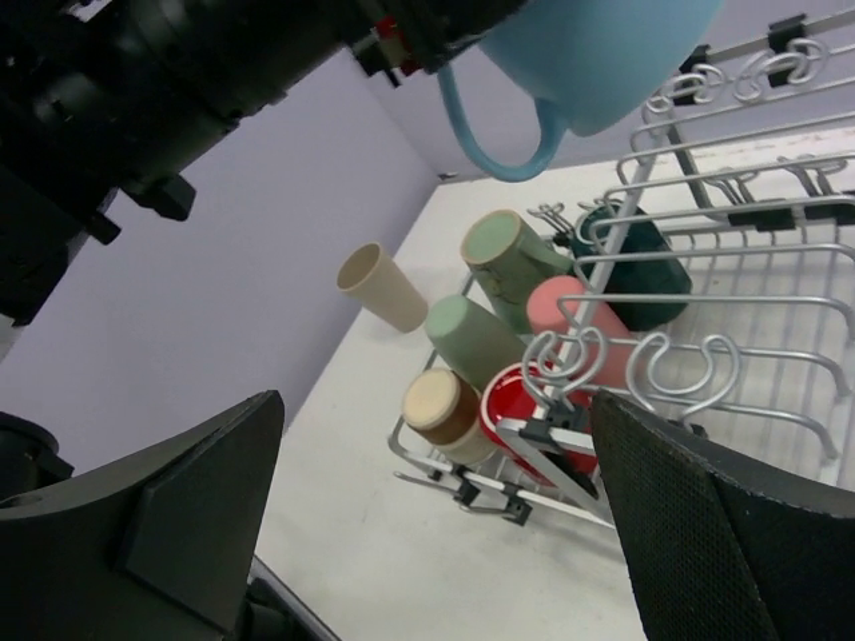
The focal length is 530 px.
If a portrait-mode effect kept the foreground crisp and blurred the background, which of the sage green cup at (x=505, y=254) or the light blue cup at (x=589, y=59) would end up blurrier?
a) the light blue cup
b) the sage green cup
b
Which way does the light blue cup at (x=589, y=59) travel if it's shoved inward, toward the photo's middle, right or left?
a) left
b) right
a
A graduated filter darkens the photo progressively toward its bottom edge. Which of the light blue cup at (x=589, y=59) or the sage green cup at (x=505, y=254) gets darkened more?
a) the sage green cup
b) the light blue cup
a
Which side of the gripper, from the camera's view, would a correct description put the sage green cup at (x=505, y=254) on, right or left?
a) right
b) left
a
